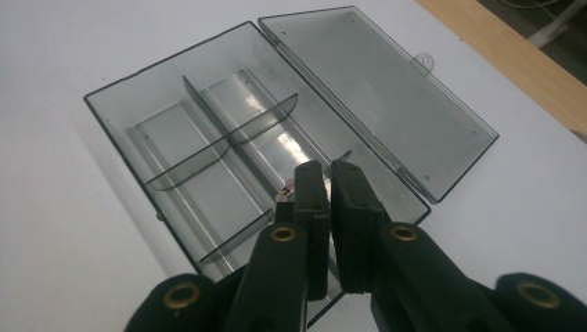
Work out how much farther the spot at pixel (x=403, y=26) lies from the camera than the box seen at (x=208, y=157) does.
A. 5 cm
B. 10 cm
B
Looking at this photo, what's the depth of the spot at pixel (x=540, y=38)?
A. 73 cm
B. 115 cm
B
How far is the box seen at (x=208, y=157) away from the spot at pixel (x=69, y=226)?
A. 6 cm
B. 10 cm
B
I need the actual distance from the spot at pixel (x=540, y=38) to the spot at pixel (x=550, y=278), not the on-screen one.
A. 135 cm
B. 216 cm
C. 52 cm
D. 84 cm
A
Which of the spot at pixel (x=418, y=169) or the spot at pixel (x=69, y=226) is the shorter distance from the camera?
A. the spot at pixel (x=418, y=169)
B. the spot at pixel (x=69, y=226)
B
